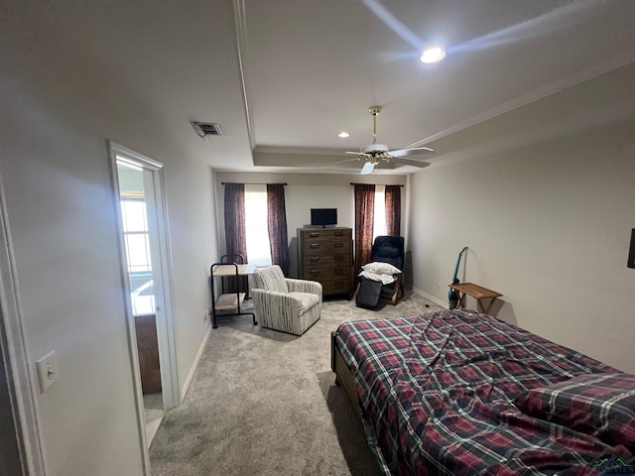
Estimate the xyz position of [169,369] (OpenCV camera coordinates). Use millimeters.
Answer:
(-1243, 1101, 2152)

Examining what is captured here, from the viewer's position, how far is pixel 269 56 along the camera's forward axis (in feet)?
5.24

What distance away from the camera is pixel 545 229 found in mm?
2750

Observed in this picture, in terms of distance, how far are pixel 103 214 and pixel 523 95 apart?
123 inches

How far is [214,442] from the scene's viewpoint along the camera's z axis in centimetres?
185

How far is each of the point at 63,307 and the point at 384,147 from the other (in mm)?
2307

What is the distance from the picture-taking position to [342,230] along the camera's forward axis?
15.3 ft

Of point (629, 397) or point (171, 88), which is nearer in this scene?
point (629, 397)

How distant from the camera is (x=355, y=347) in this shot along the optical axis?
2.01 m

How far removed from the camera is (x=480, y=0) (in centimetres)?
120

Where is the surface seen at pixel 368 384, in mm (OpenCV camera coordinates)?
(342, 980, 1721)

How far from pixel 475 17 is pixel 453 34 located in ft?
0.43

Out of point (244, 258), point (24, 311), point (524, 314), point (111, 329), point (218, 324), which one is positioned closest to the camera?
point (24, 311)

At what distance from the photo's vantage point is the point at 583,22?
53.6 inches

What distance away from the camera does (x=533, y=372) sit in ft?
5.34

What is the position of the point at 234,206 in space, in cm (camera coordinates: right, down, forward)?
(-148, -56, 460)

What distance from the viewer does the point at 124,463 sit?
135cm

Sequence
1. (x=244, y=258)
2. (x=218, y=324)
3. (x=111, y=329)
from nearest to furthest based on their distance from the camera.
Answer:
(x=111, y=329)
(x=218, y=324)
(x=244, y=258)

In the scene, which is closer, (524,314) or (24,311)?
(24,311)

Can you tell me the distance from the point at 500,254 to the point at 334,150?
274cm

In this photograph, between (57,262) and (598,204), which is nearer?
(57,262)

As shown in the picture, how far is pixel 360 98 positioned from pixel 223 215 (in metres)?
3.28

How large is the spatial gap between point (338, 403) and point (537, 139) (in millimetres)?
3350
